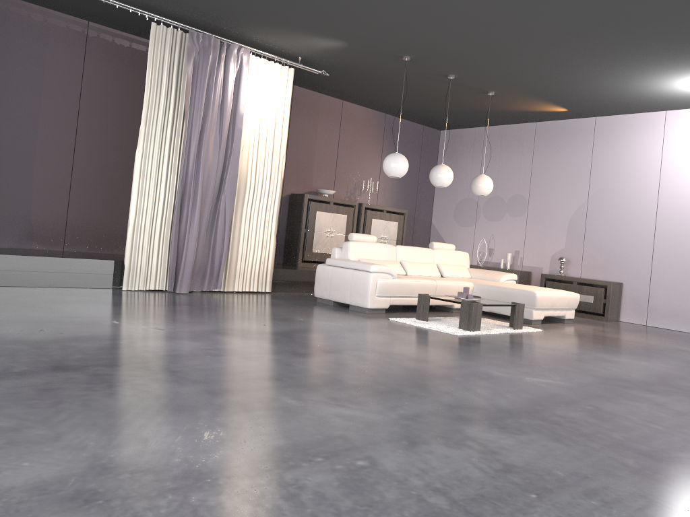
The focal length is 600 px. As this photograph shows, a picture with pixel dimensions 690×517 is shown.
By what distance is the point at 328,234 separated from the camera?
9035 millimetres

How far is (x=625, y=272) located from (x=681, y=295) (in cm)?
79

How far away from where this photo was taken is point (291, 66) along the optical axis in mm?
8014

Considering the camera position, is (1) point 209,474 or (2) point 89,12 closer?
(1) point 209,474

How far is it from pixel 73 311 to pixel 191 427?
9.24 ft

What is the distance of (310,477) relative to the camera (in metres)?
1.90

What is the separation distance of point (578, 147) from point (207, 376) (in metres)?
7.79

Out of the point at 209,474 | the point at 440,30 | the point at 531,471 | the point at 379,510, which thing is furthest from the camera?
the point at 440,30

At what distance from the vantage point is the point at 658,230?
27.0 ft

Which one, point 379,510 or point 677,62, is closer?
point 379,510

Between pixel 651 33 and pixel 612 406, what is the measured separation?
3.96 m

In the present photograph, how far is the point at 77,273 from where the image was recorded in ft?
19.9

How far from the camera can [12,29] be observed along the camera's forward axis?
21.2 feet

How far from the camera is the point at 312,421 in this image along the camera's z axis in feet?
8.13

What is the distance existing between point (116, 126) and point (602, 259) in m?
6.95

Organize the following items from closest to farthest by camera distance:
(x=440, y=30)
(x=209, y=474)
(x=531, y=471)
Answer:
(x=209, y=474), (x=531, y=471), (x=440, y=30)

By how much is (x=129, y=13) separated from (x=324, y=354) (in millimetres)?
4701

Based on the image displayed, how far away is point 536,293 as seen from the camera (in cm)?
688

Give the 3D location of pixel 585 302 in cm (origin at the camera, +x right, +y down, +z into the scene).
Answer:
(341, 105, 848)

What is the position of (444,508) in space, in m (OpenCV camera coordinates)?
(0.29, 0.83, 1.77)

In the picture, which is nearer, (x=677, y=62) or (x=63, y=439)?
(x=63, y=439)

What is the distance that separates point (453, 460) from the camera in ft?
7.17

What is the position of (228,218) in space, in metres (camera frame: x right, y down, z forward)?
(-1.33, -0.12, 6.84)
